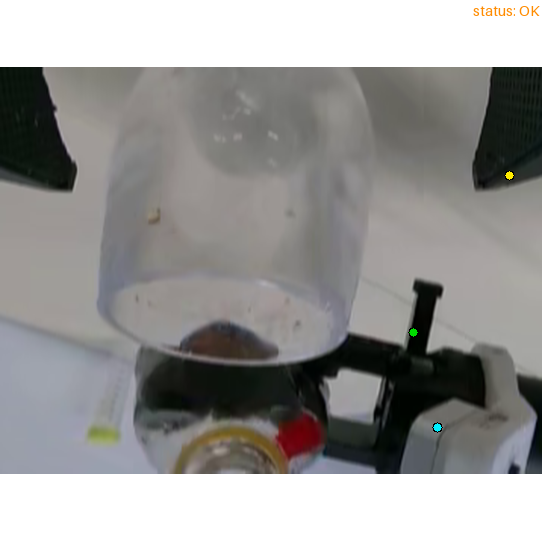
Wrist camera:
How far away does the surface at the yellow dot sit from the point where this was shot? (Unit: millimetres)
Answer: Around 86 mm.
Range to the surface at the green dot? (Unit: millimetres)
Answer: That's 255 mm.
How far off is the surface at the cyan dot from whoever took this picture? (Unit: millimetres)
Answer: About 187 mm.
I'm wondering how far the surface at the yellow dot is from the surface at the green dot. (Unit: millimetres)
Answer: Just about 176 mm.
